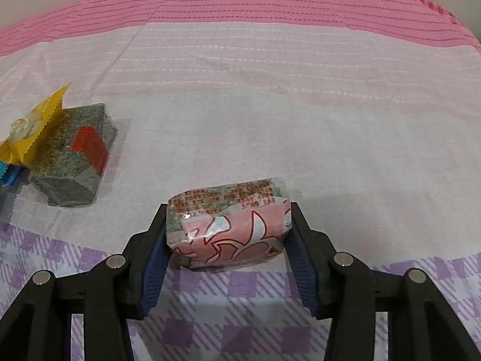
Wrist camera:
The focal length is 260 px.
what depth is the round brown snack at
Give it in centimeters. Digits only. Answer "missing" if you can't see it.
missing

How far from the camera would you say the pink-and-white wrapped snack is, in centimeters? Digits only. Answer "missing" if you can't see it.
9.3

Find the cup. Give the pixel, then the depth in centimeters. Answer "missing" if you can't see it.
missing

